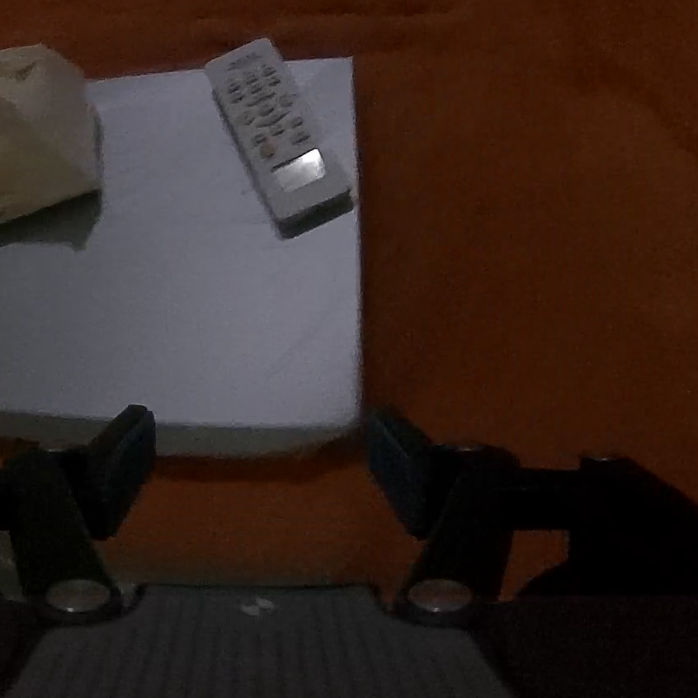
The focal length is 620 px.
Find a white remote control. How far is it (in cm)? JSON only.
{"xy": [274, 129], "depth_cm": 36.2}
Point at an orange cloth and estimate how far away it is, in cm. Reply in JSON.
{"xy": [641, 121], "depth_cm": 36.5}
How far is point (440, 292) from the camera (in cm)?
35.2
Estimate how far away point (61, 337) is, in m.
0.348
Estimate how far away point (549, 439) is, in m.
0.305
